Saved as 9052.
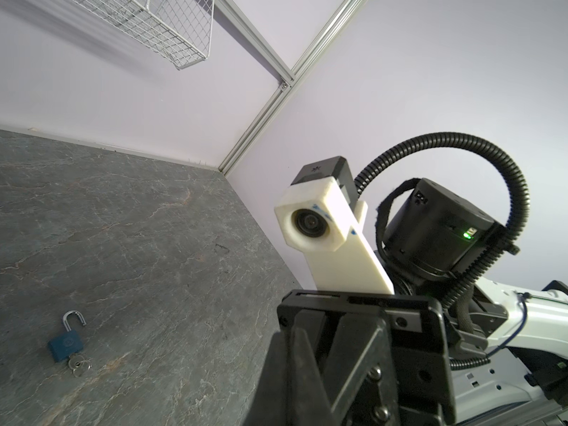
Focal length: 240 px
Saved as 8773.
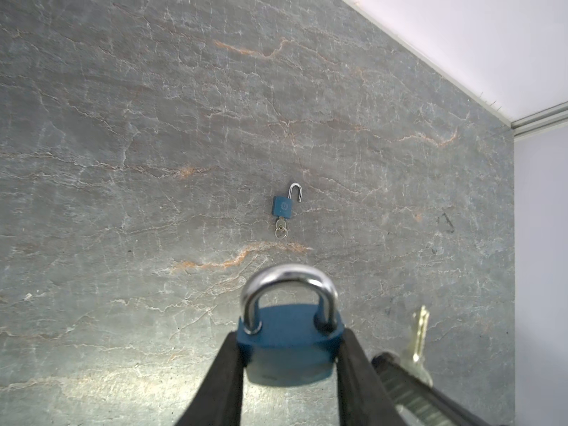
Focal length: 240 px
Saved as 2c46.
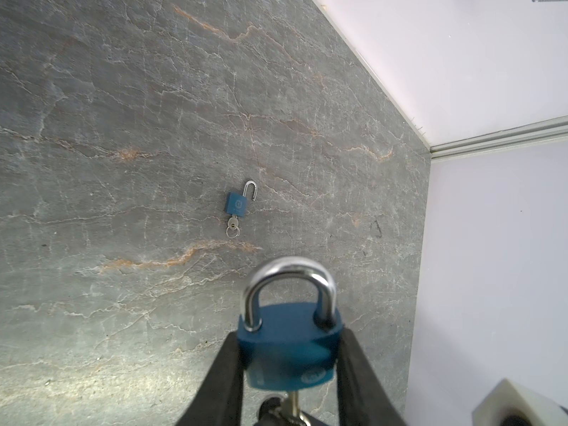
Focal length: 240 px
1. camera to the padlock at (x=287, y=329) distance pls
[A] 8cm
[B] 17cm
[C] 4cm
A
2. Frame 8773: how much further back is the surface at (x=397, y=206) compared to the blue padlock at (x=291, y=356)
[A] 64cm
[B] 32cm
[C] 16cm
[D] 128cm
B
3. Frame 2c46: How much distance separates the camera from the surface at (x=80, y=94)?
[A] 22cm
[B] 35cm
A
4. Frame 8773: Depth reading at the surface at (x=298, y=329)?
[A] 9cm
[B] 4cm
A
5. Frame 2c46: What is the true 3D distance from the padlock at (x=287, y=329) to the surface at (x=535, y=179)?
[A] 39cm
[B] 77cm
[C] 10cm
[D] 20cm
B
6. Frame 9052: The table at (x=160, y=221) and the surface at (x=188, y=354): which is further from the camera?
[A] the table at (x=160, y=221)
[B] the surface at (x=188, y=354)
A
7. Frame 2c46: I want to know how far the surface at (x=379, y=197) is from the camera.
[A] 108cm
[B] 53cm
B
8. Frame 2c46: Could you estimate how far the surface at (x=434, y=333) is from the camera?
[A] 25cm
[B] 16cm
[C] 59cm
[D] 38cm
C
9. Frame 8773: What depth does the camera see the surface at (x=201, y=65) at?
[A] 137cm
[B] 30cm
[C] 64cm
B
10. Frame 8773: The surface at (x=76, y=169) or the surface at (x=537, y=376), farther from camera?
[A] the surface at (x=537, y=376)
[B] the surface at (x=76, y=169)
A
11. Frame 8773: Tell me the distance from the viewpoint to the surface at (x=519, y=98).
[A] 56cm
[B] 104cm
A
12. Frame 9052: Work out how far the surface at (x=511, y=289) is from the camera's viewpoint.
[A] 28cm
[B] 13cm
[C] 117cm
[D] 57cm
A
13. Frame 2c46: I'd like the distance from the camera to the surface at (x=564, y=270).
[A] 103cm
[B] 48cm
B
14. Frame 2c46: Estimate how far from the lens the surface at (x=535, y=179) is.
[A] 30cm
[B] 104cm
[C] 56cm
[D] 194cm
C
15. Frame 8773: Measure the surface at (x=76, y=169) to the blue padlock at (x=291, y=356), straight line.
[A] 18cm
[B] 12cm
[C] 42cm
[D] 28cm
D
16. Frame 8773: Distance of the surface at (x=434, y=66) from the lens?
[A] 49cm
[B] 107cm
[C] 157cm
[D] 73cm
A
